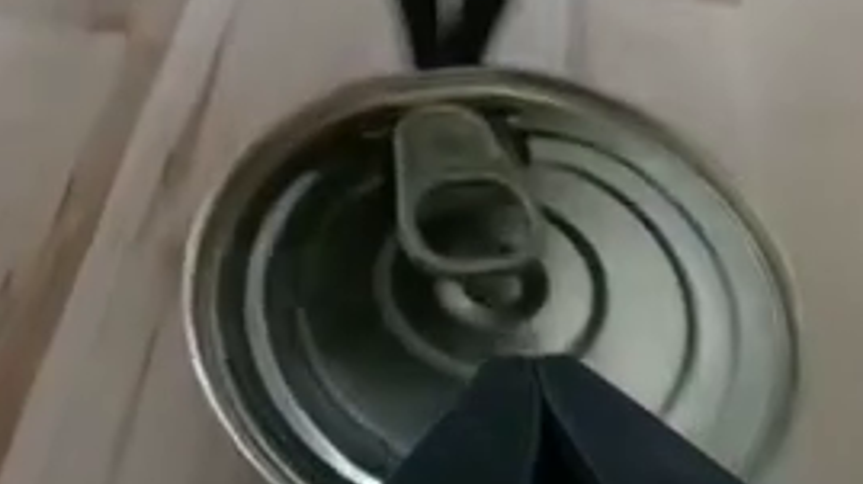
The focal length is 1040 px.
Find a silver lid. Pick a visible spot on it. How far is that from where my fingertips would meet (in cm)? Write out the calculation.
Where the fingertips would meet: pixel (542, 408), depth ≈ 11.0 cm
Silver lid: pixel (399, 264), depth ≈ 14.9 cm
Ahead = object depth − fingertip depth = 14.9 − 11.0 = 3.9 cm
Right of the fingertips ≈ -1.7 cm
Down from the fingertips ≈ -1.4 cm
Straight-line distance = √(ahead² + right² + down²) = √(3.9² + (-1.7)² + (-1.4)²) = 4.5 cm
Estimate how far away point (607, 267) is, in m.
0.154
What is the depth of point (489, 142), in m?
0.155
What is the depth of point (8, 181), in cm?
20.3
